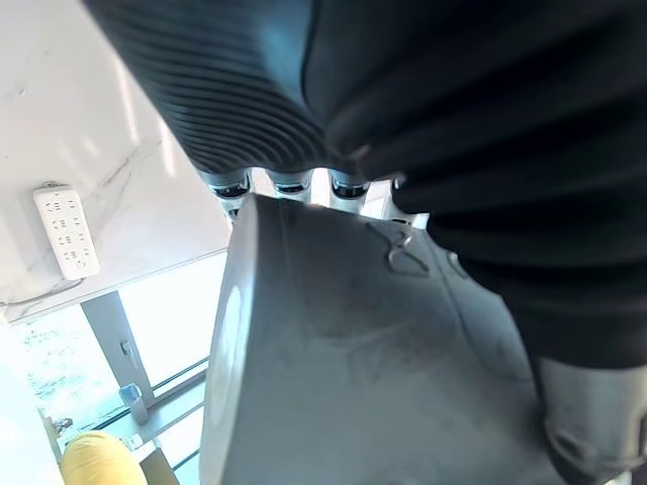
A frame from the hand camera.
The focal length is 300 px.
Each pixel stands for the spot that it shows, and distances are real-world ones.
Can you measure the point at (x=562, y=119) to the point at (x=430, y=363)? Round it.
~6 centimetres

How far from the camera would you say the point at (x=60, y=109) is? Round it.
~52 centimetres

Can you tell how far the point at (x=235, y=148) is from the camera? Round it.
~9 centimetres

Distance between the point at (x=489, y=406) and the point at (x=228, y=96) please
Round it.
~10 centimetres

